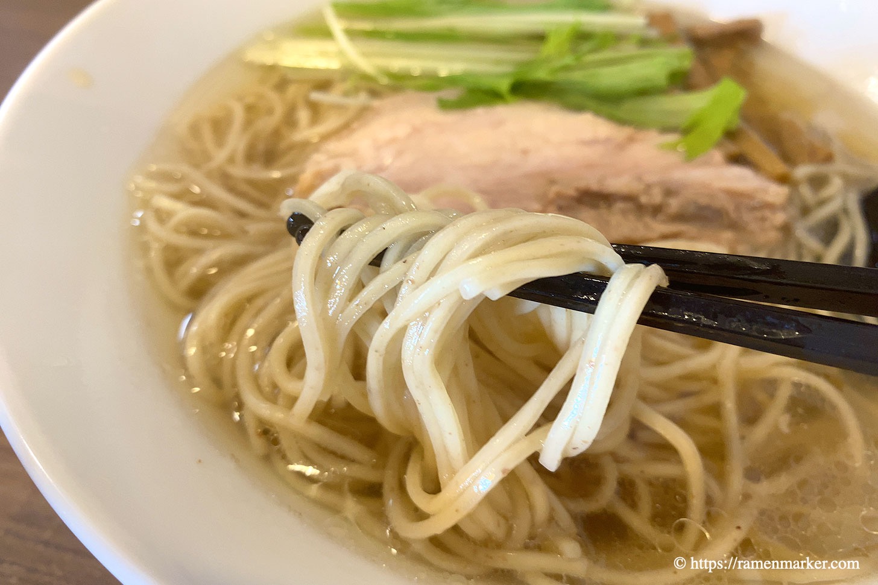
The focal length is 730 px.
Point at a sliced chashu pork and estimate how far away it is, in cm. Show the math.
Position in the image: (560, 170)
Edge pixels: (325, 142), (785, 209)
Apparent size = √((785 − 325)² + (209 − 142)²) = 465 px
True size ≈ 9.5 cm
Distance = focal length × true size ÷ apparent size = 730 × 9.5 ÷ 465 = 14.9 cm
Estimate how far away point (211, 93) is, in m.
0.159
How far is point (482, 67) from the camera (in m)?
0.173
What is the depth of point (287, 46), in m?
0.173
